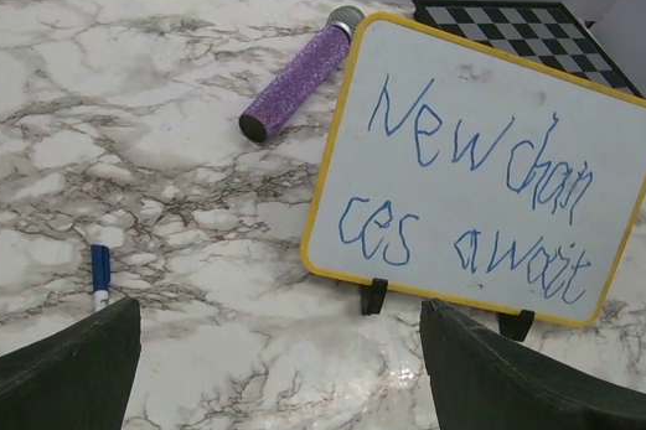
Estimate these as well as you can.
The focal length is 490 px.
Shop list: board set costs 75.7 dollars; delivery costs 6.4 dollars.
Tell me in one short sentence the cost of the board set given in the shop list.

The board set costs 75.7 dollars.

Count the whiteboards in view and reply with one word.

One

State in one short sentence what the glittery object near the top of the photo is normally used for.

It is normally used for picking up a person's voice when they sing or speak.

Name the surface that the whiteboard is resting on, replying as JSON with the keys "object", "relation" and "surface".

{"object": "whiteboard", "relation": "on", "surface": "marbled tabletop"}

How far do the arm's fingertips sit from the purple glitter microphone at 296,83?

0.401 m

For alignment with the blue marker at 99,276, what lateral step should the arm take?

left: 0.149 m

